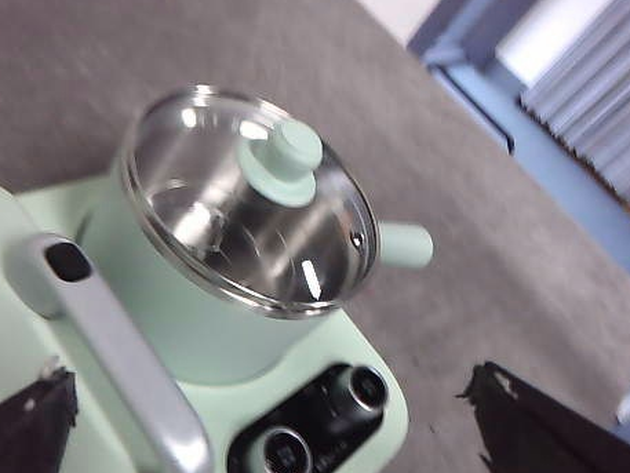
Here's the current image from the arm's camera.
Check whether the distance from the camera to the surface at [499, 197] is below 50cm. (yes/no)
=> No
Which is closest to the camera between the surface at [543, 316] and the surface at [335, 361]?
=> surface at [335, 361]
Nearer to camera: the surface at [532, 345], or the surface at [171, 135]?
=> surface at [171, 135]
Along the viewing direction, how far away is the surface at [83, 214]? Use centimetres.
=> 38.6
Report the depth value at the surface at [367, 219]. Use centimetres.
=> 37.3
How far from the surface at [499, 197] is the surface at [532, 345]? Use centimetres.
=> 23.9
